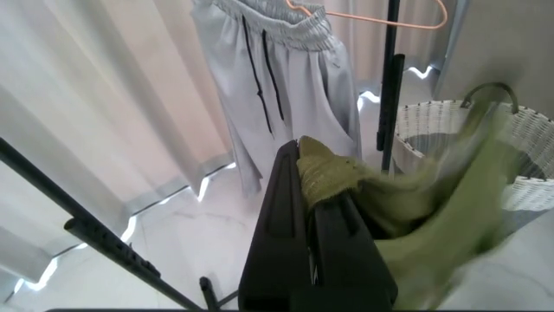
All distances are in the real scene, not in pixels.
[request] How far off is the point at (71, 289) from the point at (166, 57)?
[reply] 1.090 m.
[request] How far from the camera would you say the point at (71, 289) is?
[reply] 1.226 m.
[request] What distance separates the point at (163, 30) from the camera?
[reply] 1.006 m.
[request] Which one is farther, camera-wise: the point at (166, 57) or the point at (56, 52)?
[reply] The point at (166, 57).
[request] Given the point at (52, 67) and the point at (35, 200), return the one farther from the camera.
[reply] The point at (35, 200).
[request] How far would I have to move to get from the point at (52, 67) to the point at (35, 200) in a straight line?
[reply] 0.586 m.
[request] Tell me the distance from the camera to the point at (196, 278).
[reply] 1.161 m.
